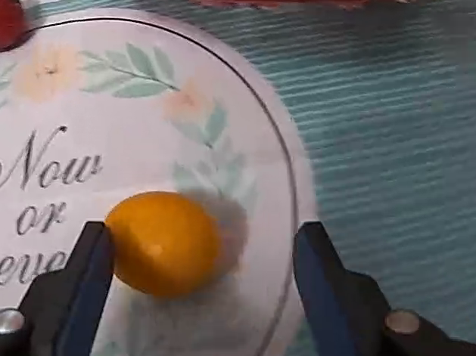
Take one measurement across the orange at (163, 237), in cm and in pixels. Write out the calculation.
True span: about 3.1 cm
Opposite edges: (155, 191), (175, 296)
Span in pixels = sqrt((175 - 155)^2 + (296 - 191)^2) = 107 px
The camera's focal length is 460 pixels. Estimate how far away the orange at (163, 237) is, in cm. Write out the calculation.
Depth = focal length * true span / span in pixels = 460 * 3.1 / 107 = 13.3 cm
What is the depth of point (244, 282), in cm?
13.7
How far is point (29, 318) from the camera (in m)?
0.077
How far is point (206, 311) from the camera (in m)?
0.134
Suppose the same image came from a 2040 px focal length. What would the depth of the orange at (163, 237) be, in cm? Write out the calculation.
Depth = focal length * true span / span in pixels = 2040 * 3.1 / 107 = 59.1 cm
